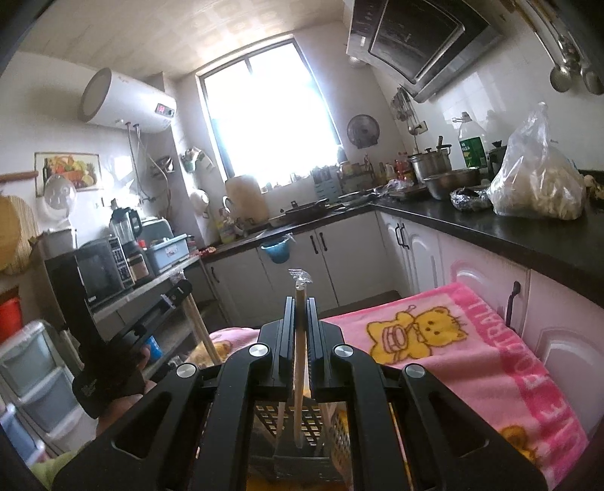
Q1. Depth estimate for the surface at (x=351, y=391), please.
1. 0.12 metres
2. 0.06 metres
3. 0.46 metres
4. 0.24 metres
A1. 2

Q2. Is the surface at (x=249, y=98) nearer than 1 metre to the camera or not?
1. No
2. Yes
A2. 1

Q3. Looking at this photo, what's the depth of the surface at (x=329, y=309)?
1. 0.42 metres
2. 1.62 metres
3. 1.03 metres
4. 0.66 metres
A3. 2

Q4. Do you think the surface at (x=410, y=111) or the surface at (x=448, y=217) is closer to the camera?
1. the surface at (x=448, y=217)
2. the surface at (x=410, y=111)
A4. 1

